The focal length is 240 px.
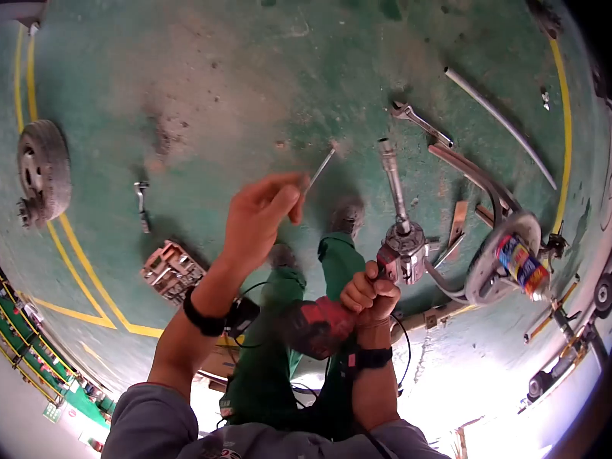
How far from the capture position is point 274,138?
0.724m

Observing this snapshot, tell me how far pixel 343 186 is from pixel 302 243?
0.273m

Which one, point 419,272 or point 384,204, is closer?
point 419,272

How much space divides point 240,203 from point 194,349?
22.7 cm

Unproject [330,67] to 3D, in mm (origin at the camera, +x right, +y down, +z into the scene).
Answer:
(92, -503, 606)

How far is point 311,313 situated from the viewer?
1.117ft

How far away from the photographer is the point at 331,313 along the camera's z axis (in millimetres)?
348

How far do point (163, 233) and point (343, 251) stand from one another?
76.4 centimetres

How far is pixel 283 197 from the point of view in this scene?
0.849 ft

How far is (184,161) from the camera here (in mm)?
750

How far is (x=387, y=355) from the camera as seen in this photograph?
377 millimetres

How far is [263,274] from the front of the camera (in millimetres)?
997

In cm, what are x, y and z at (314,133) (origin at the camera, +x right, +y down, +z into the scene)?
(3.3, -30.8, 71.5)

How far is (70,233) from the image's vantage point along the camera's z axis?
0.882 meters

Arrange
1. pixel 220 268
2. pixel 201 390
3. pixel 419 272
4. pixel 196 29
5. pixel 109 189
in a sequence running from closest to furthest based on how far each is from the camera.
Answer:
pixel 220 268 → pixel 419 272 → pixel 196 29 → pixel 109 189 → pixel 201 390

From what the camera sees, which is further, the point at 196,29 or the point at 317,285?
the point at 317,285

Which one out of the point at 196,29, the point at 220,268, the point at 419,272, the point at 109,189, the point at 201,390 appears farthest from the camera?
the point at 201,390

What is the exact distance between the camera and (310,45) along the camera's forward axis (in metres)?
0.567

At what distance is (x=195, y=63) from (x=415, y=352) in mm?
1874

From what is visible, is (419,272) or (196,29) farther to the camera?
(196,29)

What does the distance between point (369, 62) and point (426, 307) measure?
1152 mm

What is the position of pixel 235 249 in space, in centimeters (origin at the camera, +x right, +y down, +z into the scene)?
(-8.2, 2.3, 26.5)

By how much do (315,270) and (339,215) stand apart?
0.936ft
